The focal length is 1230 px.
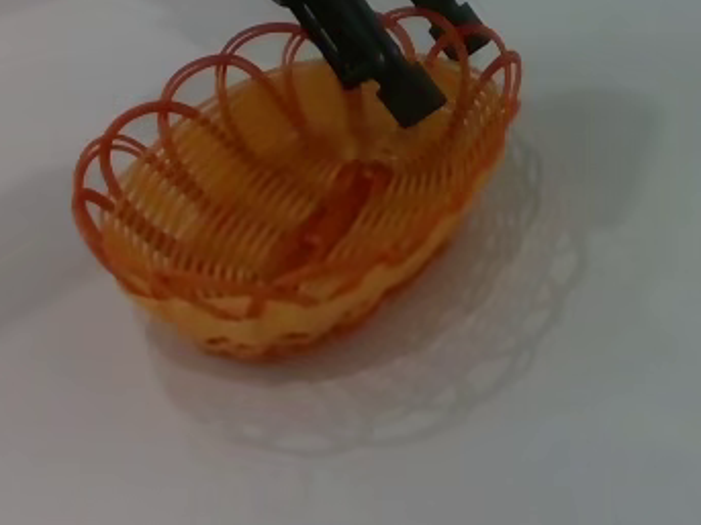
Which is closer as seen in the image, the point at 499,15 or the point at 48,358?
the point at 48,358

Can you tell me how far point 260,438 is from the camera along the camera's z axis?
40.0cm

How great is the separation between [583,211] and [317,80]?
121 mm

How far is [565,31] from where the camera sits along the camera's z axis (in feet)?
2.006

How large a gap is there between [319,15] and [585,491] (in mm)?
188

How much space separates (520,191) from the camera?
50.0cm

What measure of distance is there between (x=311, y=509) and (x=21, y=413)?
4.21 inches

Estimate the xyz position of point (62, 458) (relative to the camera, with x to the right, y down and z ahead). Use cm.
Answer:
(-8.9, 6.1, 40.0)

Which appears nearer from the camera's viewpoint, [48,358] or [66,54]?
[48,358]

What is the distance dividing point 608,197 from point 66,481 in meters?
0.234

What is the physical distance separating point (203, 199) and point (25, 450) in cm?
11.7

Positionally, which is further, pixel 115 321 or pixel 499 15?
pixel 499 15

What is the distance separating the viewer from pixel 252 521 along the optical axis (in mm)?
373

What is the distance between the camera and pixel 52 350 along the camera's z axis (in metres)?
0.442

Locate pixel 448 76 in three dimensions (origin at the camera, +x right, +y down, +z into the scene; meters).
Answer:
(0.040, -0.076, 0.501)

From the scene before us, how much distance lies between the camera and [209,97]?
562 millimetres

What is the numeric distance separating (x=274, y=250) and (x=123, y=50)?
20.8 centimetres

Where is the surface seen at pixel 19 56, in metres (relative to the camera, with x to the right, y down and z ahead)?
(-0.162, -0.102, 0.623)

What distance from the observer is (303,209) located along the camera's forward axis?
47.9 cm

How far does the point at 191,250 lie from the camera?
0.455 metres

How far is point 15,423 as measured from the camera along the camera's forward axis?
41.4 centimetres
